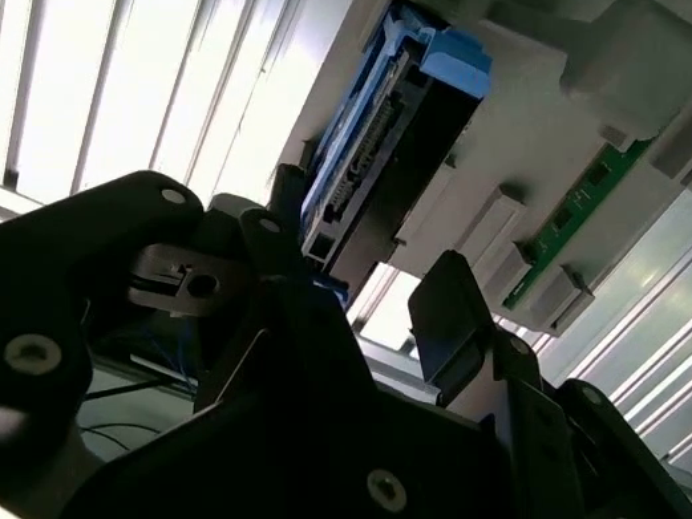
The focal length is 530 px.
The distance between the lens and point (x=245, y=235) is 10.9 centimeters.
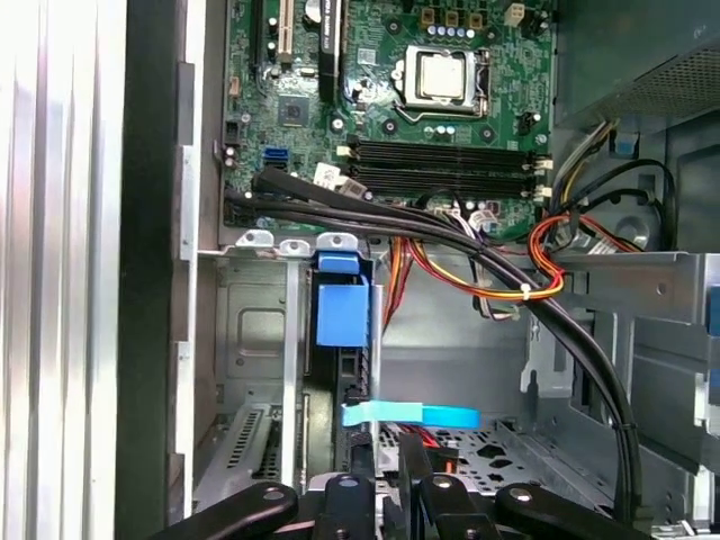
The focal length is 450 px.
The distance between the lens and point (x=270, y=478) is 22.3 centimeters.
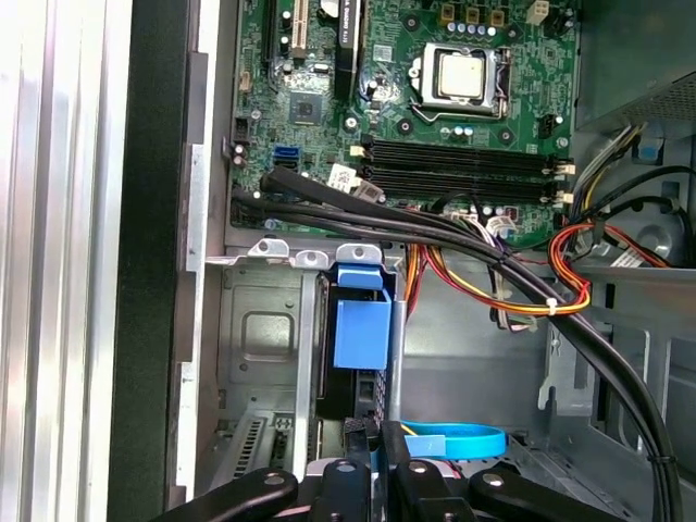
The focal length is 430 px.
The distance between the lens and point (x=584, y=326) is 23.0 centimeters.
